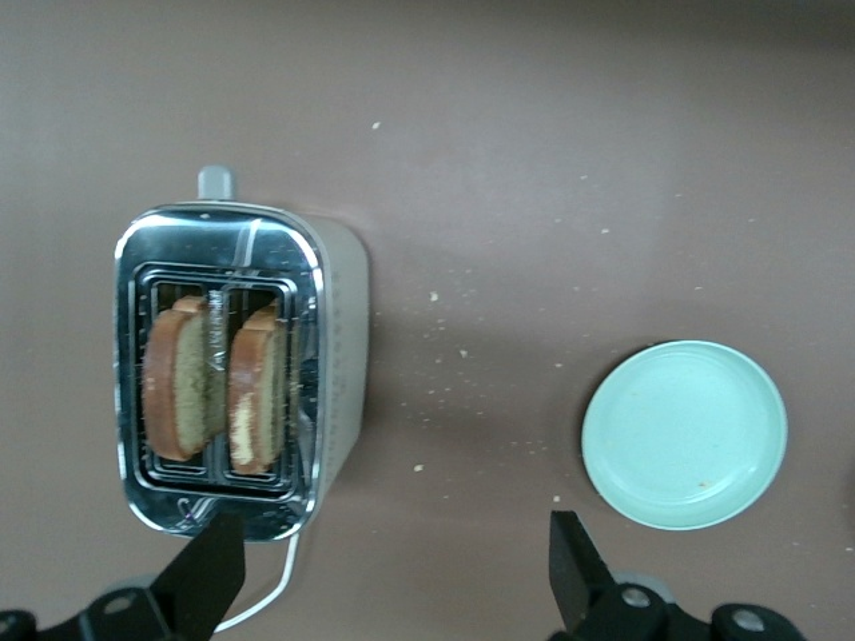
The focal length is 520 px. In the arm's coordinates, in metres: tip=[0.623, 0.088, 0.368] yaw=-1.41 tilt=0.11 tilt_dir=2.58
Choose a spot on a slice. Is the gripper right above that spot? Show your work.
Slice: pixel (174, 363)
Where the gripper would land: (448, 325)
Gap right in the picture ≈ -0.160 m
Gap up in the picture ≈ 0.016 m, ignoring height (the point only appears below the landing spot because of the viewpoint)
Picture right, in the arm's axes = (cos(yaw), sin(yaw)) = (cos(-1.41), sin(-1.41)) = (0.160, -0.987)
Picture up, in the arm's axes = (-sin(yaw), cos(yaw)) = (0.987, 0.160)
Move = gap right · picture right + gap up · picture up = -0.160 · (0.160, -0.987) + 0.016 · (0.987, 0.160) = (-0.010, 0.160) m
Goal = tip + move = (0.623, 0.088) + (-0.010, 0.160) = (0.613, 0.248) m
Distance to move = √((-0.010)² + 0.160²) = 0.160 m
Lined up (within 0.02 m)? 0.160 ≥ 0.02, so no
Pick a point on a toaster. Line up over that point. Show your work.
Toaster: pixel (242, 257)
Where the gripper would land: (448, 325)
Gap right in the picture ≈ -0.130 m
Gap up in the picture ≈ 0.079 m
Picture right, in the arm's axes = (cos(yaw), sin(yaw)) = (cos(-1.41), sin(-1.41)) = (0.160, -0.987)
Picture up, in the arm's axes = (-sin(yaw), cos(yaw)) = (0.987, 0.160)
Move = gap right · picture right + gap up · picture up = -0.130 · (0.160, -0.987) + 0.079 · (0.987, 0.160) = (0.057, 0.141) m
Goal = tip + move = (0.623, 0.088) + (0.057, 0.141) = (0.680, 0.229) m
Distance to move = √(0.057² + 0.141²) = 0.152 m
Already lined up (within 0.02 m)? 0.152 ≥ 0.02, so no
